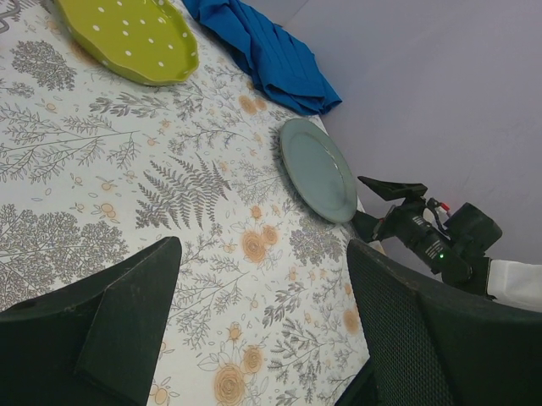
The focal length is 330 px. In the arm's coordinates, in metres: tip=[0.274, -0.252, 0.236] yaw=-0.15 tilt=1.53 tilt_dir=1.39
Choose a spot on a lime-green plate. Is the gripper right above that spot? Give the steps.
Lime-green plate: pixel (141, 38)
Spot straight below the gripper: (86, 338)
Gap right in the image ~ -0.059 m, after correcting for the viewing angle (in raw pixels, the point is right of the landing spot)
Gap up in the image ~ 0.375 m
Image right, in the arm's axes = (cos(yaw), sin(yaw)) = (cos(-0.15), sin(-0.15)) = (0.989, -0.149)
Image up, in the arm's axes = (-sin(yaw), cos(yaw)) = (0.149, 0.989)
Move = gap right * image right + gap up * image up = -0.059 * (0.989, -0.149) + 0.375 * (0.149, 0.989) = (-0.002, 0.380) m
Target = tip + move = (0.274, -0.252) + (-0.002, 0.380) = (0.272, 0.128) m
Length of the move = sqrt((-0.002)**2 + 0.380**2) = 0.380 m
Lined up (within 0.02 m)? 0.380 >= 0.02, so no
